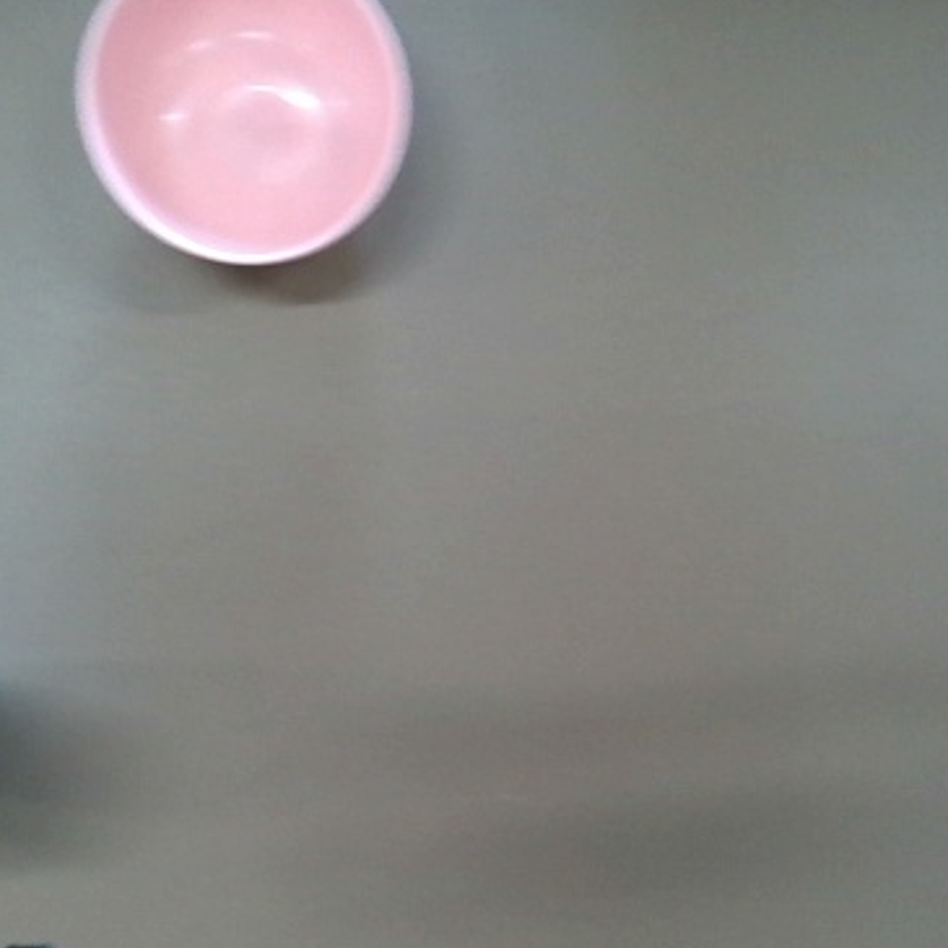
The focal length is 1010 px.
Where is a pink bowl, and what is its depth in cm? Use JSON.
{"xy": [242, 107], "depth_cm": 47.0}
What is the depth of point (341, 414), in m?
0.490
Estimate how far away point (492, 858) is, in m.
0.515
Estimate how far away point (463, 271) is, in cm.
48.9
